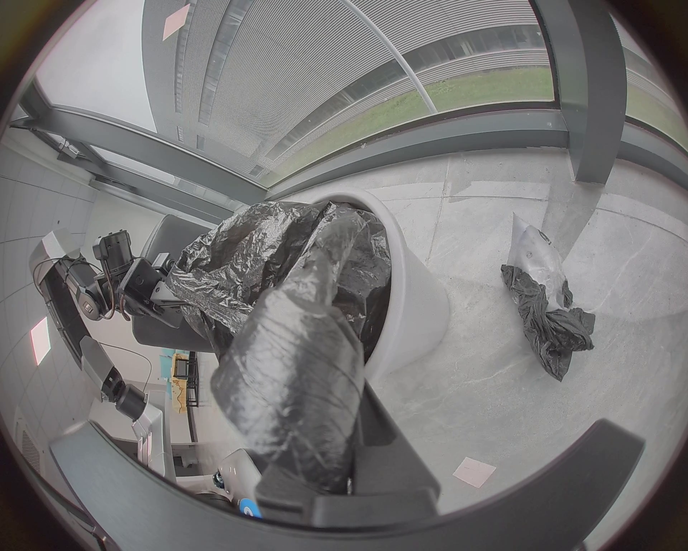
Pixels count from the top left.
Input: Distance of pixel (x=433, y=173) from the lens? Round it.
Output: 0.36 metres
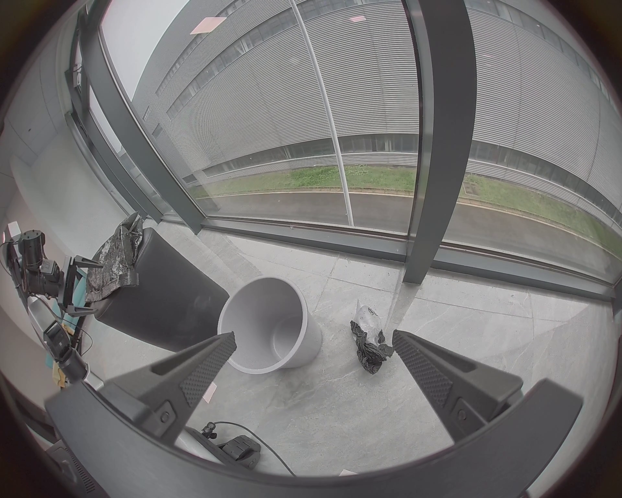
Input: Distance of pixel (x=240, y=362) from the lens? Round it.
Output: 0.30 metres
